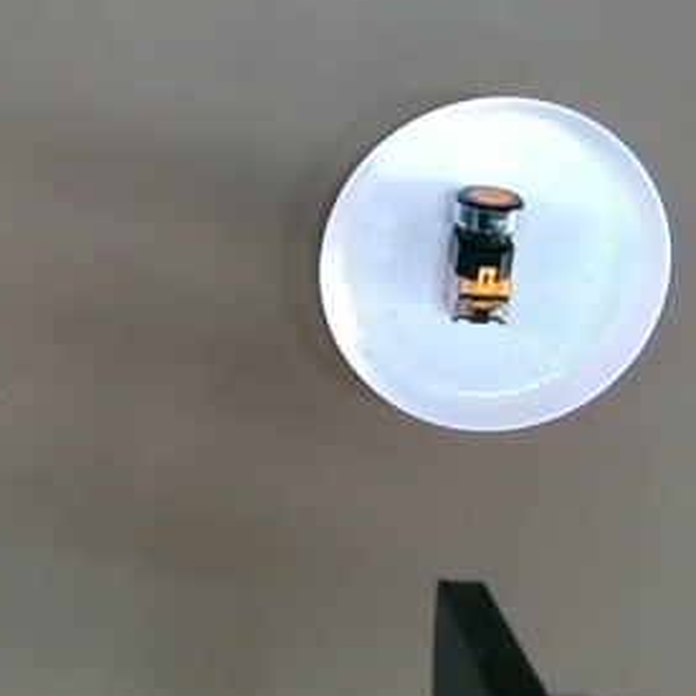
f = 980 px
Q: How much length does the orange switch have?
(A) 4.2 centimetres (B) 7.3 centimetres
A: B
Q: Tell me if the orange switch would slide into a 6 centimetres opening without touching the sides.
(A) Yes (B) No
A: A
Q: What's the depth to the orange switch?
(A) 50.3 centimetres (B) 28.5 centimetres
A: A
